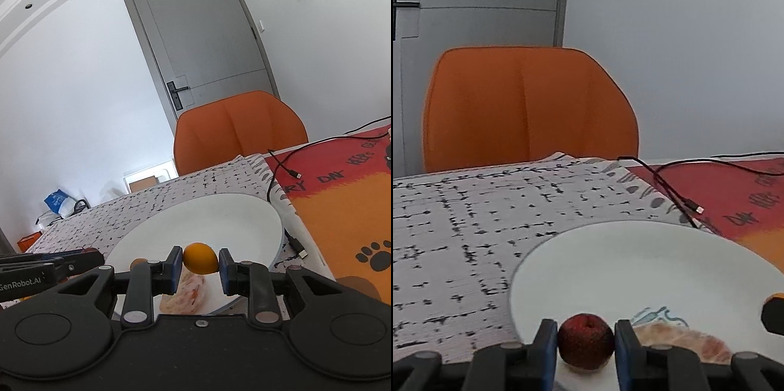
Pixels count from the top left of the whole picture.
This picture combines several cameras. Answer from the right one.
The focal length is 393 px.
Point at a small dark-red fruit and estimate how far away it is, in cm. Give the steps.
Location: (585, 340)
Endpoints: (586, 313), (586, 373)
Size in the image = 373 - 313 = 60 px
Physical size ≈ 2.2 cm
Distance from the camera = focal length · physical size / size in the image = 393 · 2.2 / 60 = 14.4 cm
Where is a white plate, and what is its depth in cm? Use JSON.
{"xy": [644, 264], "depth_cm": 31.4}
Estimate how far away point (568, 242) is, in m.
0.297
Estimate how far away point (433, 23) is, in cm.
132.7
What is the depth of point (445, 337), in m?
0.240
